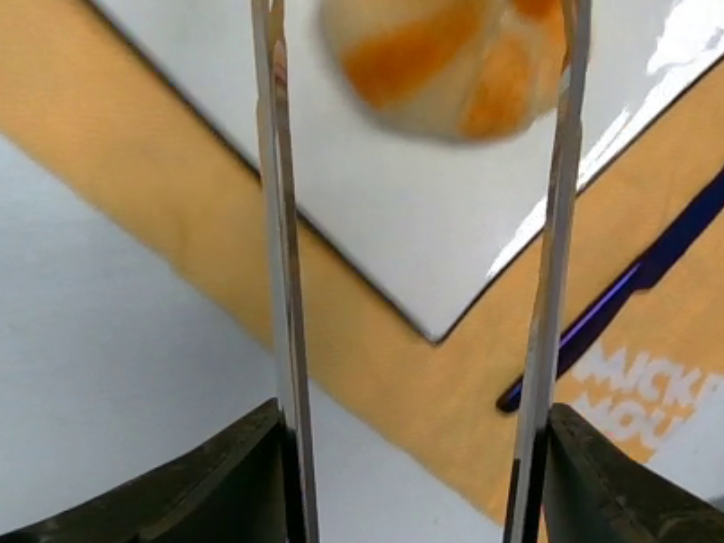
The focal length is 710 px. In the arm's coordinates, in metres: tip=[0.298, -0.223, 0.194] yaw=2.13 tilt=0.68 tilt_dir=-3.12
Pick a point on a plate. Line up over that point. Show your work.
Plate: at (426, 214)
Where the gripper would land: (281, 264)
Gap right in the picture ≈ 0.064 m
Gap up in the picture ≈ 0.018 m
Picture right, in the arm's axes = (cos(yaw), sin(yaw)) = (cos(2.13), sin(2.13)) = (-0.531, 0.848)
Picture up, in the arm's axes = (-sin(yaw), cos(yaw)) = (-0.848, -0.531)
Move = gap right × picture right + gap up × picture up = 0.064 × (-0.531, 0.848) + 0.018 × (-0.848, -0.531) = (-0.049, 0.045) m
Goal = tip + move = (0.298, -0.223) + (-0.049, 0.045) = (0.249, -0.178) m
Length of the move = √((-0.049)² + 0.045²) = 0.067 m
Already lined up (within 0.02 m)? 0.067 ≥ 0.02, so no
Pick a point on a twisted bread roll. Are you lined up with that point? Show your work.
Twisted bread roll: at (442, 20)
Where the gripper would land: (281, 264)
Gap right in the picture ≈ 0.054 m
Gap up in the picture ≈ 0.092 m
Picture right, in the arm's axes = (cos(yaw), sin(yaw)) = (cos(2.13), sin(2.13)) = (-0.531, 0.848)
Picture up, in the arm's axes = (-sin(yaw), cos(yaw)) = (-0.848, -0.531)
Move = gap right × picture right + gap up × picture up = 0.054 × (-0.531, 0.848) + 0.092 × (-0.848, -0.531) = (-0.107, -0.003) m
Goal = tip + move = (0.298, -0.223) + (-0.107, -0.003) = (0.191, -0.226) m
Length of the move = √((-0.107)² + (-0.003)²) = 0.107 m
Lined up (within 0.02 m)? 0.107 ≥ 0.02, so no
